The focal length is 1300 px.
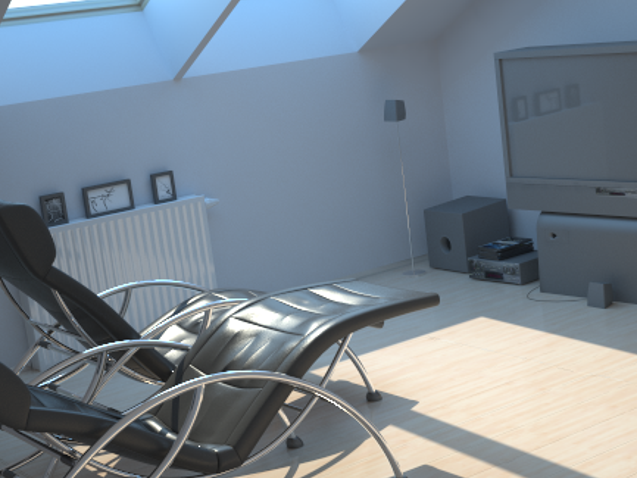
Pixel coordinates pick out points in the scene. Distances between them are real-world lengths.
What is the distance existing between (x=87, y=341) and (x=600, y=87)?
11.1ft

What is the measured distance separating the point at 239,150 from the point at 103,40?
1.07 m

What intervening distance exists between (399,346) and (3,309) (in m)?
2.25

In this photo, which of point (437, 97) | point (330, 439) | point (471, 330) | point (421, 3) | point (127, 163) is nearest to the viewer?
point (330, 439)

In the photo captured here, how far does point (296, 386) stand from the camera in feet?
15.5

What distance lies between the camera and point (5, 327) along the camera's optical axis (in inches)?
293

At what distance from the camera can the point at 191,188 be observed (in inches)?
317

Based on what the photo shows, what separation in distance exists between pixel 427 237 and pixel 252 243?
126 cm

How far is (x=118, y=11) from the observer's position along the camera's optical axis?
26.2 ft

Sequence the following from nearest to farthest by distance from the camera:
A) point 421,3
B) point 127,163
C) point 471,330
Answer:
point 471,330 → point 127,163 → point 421,3

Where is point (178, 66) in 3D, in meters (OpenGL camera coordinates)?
(-0.83, 1.02, -7.83)

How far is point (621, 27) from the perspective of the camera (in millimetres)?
7641

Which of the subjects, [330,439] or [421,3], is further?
[421,3]

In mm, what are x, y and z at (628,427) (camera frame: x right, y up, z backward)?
(1299, -788, -5384)

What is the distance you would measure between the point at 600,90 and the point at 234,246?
2.50 metres

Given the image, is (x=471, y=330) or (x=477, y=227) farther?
(x=477, y=227)

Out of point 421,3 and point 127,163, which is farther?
point 421,3

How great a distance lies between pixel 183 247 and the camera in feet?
26.0

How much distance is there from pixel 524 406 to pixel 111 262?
288cm

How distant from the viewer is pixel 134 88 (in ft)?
25.5

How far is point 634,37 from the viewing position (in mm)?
7576

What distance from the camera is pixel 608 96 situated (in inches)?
284

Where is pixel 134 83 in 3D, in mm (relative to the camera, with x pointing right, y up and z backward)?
(-1081, 919, -7794)
